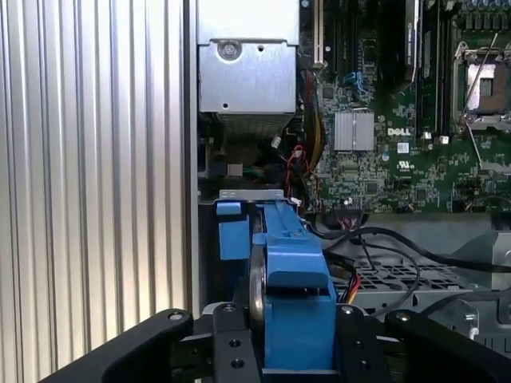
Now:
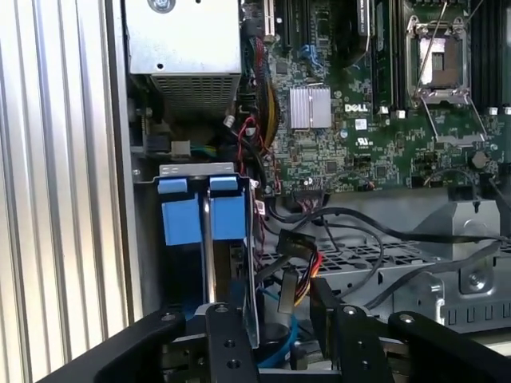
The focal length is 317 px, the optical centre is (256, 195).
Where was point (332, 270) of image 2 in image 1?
[368, 288]
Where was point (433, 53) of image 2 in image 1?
[481, 79]
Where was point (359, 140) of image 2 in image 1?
[401, 163]
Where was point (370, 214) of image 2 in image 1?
[409, 235]
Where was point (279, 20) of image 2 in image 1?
[327, 48]
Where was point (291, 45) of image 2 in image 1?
[338, 72]
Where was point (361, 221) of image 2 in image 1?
[398, 242]
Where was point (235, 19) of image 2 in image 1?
[292, 66]
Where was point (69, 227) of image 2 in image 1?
[128, 231]
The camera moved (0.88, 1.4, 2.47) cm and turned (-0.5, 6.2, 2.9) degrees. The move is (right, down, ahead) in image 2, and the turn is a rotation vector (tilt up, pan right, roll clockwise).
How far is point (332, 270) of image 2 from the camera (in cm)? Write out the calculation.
In image 1: (368, 288)
Lens distortion: small
Without the rotation = (368, 288) rotated by (0.5, -6.2, -2.9) degrees = (335, 277)
Disparity in y = 277 - 270 = 7 px, too small to triangulate
Depth: about 27.6 cm
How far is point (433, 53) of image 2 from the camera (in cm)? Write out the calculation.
In image 1: (481, 79)
Lens distortion: small
Without the rotation = (481, 79) rotated by (0.5, -6.2, -2.9) degrees = (428, 74)
Disparity in y = 74 - 53 = 21 px
Pixels from centre = 74 - 195 = -121 px
Depth = (focal length * move down - pixels from centre * move ahead) / disparity = (317 * 1.4 - (-121) * 2.47) / 21 = (443.8 - (-298.87)) / 21 = 742.67 / 21 = 35.4 cm
